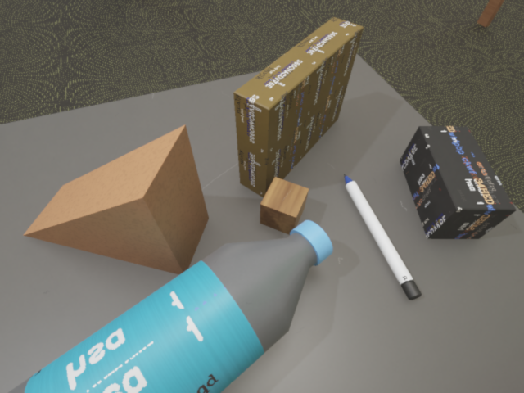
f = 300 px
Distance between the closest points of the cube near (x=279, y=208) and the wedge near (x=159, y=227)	4.5 cm
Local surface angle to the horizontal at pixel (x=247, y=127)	90°
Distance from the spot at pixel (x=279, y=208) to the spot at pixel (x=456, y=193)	13.3 cm
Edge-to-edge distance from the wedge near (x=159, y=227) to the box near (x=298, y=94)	4.6 cm
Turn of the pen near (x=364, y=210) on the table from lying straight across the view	74°
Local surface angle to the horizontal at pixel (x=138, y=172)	36°
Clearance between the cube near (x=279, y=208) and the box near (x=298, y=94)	0.5 cm
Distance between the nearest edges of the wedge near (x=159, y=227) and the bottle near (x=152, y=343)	1.5 cm
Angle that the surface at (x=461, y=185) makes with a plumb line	90°
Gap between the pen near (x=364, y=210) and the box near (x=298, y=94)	4.5 cm
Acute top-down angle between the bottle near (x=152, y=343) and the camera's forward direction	50°
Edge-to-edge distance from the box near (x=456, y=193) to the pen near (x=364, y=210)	3.5 cm
